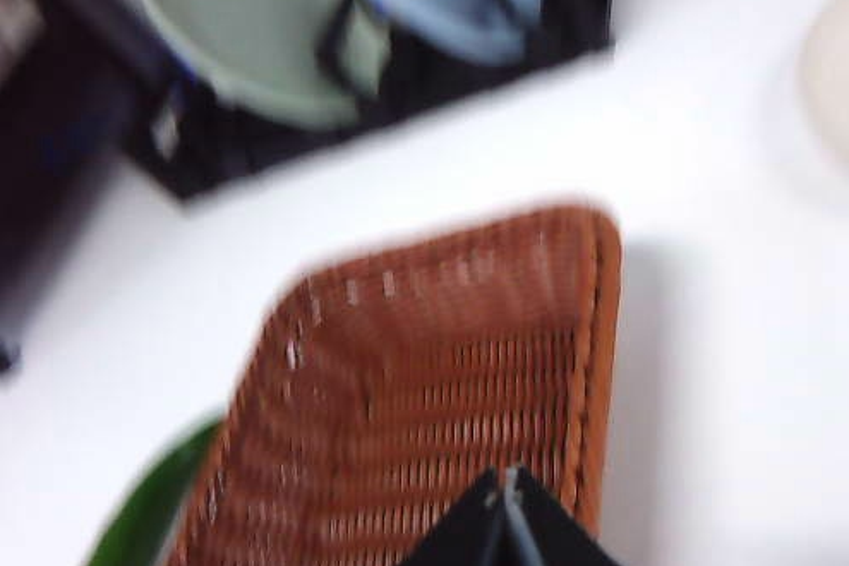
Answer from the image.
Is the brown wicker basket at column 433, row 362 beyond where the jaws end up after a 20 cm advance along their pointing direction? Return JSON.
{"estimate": true}
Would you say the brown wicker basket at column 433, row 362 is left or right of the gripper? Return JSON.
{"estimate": "left"}
